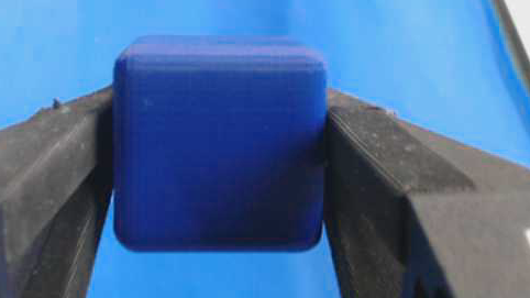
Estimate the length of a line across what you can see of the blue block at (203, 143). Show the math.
Real size ~ 4.0 cm
Edge pixels: (114, 143), (321, 143)
Apparent size = 321 - 114 = 207 px
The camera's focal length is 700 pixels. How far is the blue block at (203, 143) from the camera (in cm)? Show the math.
Distance = focal length * real size / apparent size = 700 * 4.0 / 207 = 13.5 cm
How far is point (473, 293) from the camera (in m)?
0.086
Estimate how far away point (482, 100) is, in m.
0.491
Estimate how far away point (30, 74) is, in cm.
47.5
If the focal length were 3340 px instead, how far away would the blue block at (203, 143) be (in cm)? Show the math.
Distance = focal length * real size / apparent size = 3340 * 4.0 / 207 = 64.5 cm
